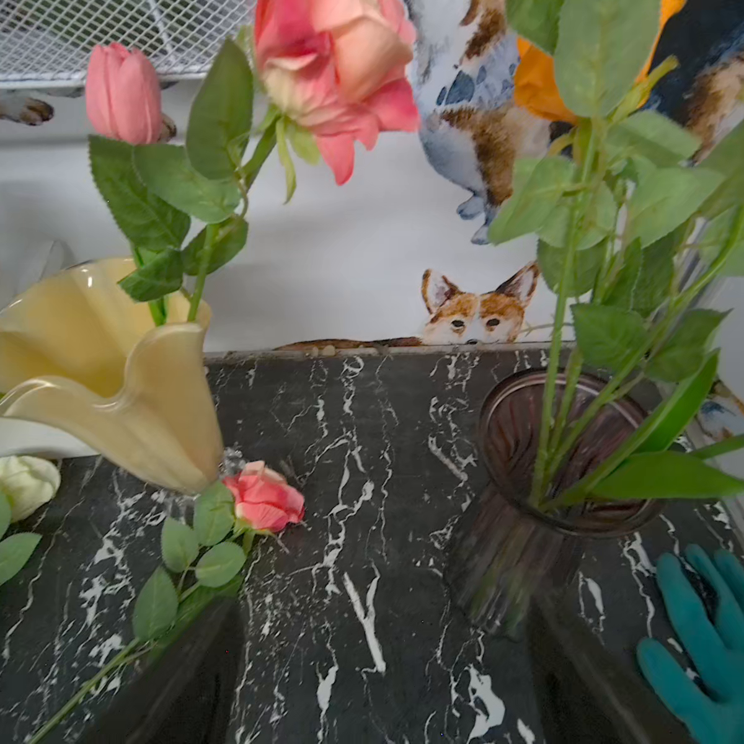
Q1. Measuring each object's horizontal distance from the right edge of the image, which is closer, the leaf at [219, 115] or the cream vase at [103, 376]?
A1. The leaf

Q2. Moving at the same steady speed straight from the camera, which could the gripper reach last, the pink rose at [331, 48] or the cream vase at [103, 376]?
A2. The cream vase

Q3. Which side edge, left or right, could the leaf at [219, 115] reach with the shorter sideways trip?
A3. Left

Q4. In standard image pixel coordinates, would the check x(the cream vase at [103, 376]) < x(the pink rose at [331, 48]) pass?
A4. Yes

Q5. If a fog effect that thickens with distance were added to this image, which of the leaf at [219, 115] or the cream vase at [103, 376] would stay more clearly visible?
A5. The leaf

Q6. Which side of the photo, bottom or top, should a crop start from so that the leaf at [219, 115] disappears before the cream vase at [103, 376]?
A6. Top

